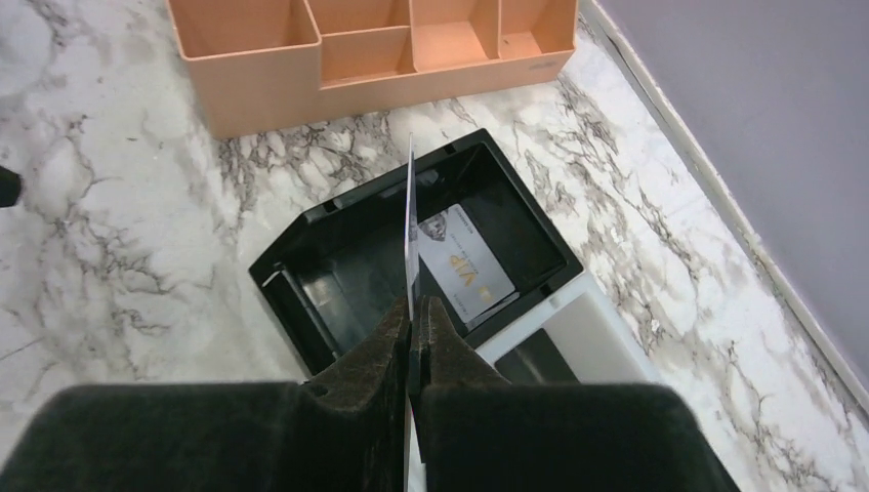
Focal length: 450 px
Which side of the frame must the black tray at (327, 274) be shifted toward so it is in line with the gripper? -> right
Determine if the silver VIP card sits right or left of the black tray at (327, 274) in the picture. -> right
